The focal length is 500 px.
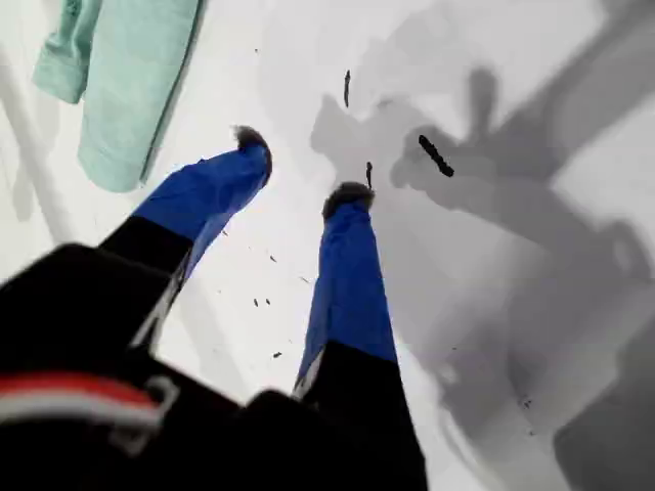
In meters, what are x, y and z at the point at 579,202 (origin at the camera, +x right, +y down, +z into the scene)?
(0.064, -0.011, 0.127)

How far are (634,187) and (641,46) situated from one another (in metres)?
0.031

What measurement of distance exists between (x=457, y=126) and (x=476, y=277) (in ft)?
0.149

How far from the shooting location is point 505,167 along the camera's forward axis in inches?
5.36

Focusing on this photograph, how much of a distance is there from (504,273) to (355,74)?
76mm

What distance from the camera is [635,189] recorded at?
11.8 centimetres

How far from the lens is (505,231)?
14.2 centimetres

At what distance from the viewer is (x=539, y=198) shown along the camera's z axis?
13.3 cm

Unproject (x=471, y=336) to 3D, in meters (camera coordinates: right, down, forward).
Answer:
(0.046, 0.029, 0.159)

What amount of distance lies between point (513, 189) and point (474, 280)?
31 mm

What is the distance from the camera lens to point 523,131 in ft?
0.427

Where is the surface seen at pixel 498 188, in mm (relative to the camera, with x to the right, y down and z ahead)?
(48, -16, 139)

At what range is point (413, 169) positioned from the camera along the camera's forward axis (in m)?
0.155

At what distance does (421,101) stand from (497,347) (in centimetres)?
7.8

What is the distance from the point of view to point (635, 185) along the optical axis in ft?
0.387

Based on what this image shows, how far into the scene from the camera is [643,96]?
0.112 m

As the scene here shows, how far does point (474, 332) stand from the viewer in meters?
0.158
